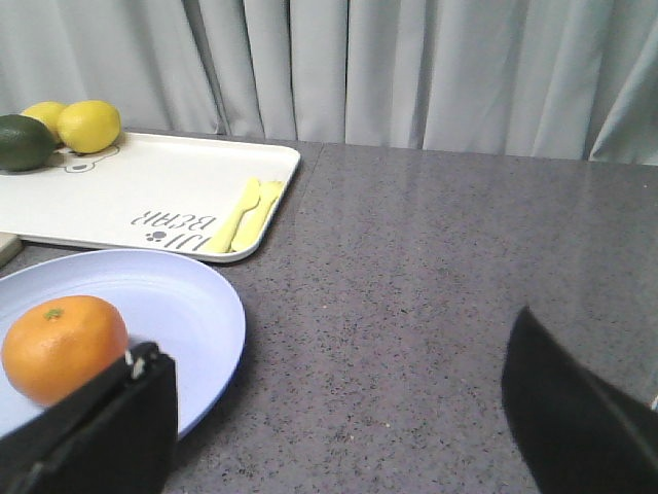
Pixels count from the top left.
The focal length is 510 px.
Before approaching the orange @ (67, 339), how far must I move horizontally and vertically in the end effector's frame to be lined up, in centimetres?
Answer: 16.3 centimetres to the left and 9.9 centimetres down
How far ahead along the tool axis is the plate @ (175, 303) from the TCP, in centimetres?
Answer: Approximately 27.8 centimetres
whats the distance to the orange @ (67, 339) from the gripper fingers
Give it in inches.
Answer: Approximately 10.1 inches
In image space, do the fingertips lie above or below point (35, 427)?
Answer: Above
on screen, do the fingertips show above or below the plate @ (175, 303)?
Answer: Below
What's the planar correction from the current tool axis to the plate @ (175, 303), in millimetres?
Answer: 131 millimetres to the left and 131 millimetres down
